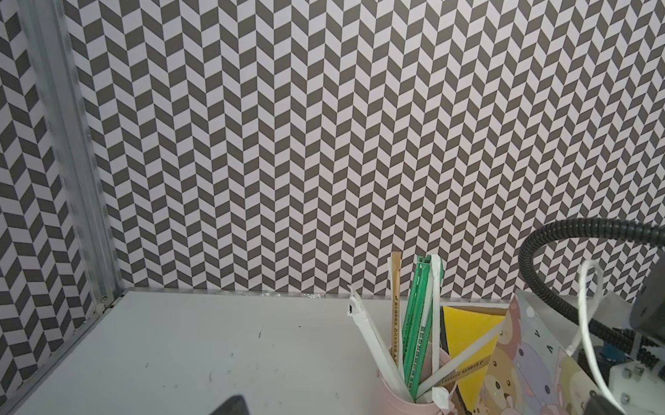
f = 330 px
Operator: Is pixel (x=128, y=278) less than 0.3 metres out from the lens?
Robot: No.
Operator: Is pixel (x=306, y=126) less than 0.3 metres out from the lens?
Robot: No.
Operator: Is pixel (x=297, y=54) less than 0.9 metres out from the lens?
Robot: Yes.
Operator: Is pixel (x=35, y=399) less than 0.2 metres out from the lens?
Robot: No.
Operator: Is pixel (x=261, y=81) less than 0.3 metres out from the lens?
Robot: No.
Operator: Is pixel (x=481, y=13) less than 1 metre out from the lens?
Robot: Yes.
